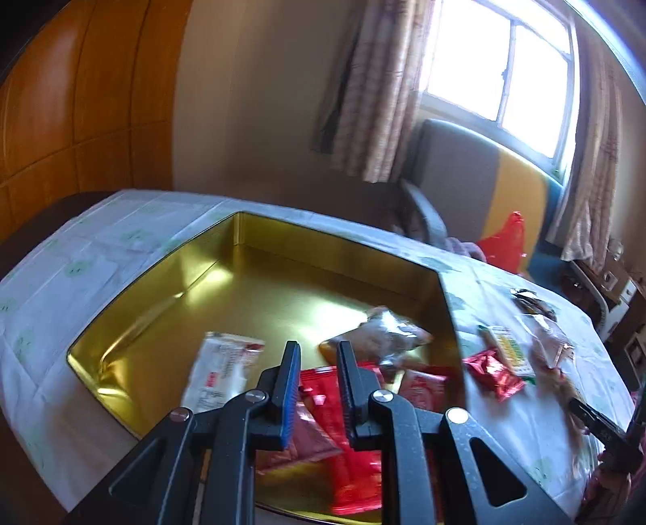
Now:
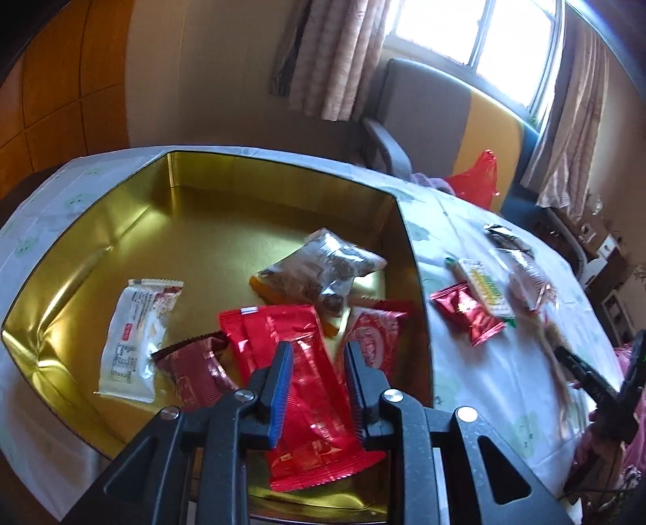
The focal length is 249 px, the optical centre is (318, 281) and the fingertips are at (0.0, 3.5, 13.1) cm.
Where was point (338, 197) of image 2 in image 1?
[386, 270]
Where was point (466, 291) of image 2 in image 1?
[494, 355]
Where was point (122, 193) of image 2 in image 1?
[193, 246]
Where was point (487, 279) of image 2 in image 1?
[512, 343]
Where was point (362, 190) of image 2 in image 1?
[407, 265]
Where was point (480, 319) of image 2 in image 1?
[505, 379]
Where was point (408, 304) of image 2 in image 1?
[449, 369]
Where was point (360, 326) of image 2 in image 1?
[414, 386]
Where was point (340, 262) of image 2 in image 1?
[397, 338]
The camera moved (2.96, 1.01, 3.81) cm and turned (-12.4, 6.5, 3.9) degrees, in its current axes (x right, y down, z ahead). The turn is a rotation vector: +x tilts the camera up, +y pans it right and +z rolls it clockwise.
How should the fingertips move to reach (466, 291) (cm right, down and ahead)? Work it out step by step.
In image 1: (494, 355)
Lens distortion: too large to triangulate
Depth ≈ 22.8 cm
Right of the camera ≈ 15.6 cm
Down from the camera ≈ 1.0 cm
Offset = (right, down, depth) − fingertips = (15.6, 1.0, 22.8) − (0.0, 3.5, 13.1) = (15.6, -2.5, 9.7) cm
Would closing now pinch that exact spot? no
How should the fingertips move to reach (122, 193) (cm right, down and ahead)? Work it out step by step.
In image 1: (193, 246)
Lens distortion: too large to triangulate
Depth ≈ 17.7 cm
Right of the camera ≈ -19.4 cm
Down from the camera ≈ -8.7 cm
Offset = (right, down, depth) − fingertips = (-19.4, -8.7, 17.7) − (0.0, 3.5, 13.1) = (-19.4, -12.2, 4.6) cm
Would closing now pinch that exact spot? no
